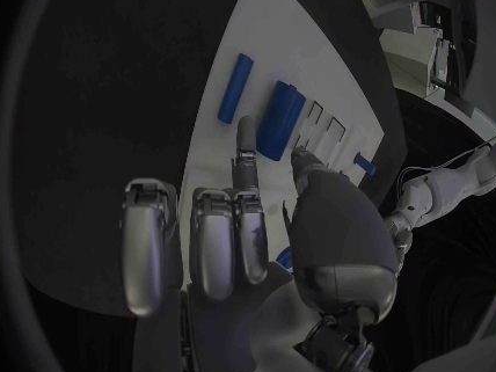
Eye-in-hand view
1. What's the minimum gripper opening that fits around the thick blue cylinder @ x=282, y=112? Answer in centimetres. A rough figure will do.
Best guess: 3 centimetres.
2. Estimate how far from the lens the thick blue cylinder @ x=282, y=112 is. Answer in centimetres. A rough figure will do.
14 centimetres.
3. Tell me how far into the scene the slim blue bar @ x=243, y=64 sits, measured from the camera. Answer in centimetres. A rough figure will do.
About 12 centimetres.
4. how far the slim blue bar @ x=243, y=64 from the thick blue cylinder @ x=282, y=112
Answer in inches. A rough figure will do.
~2 inches
